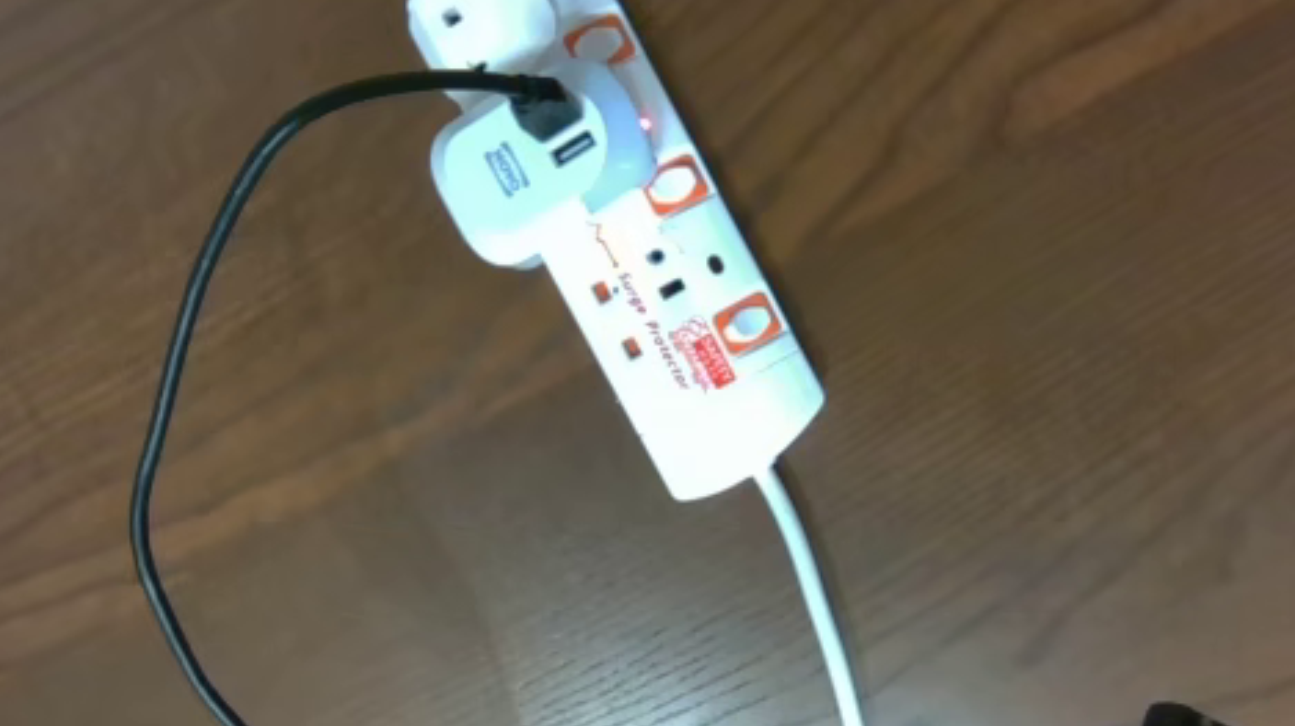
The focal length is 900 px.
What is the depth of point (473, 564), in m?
0.36
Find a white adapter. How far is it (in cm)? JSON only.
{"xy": [592, 202], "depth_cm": 28.7}
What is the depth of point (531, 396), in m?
0.35
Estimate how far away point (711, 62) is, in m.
0.33
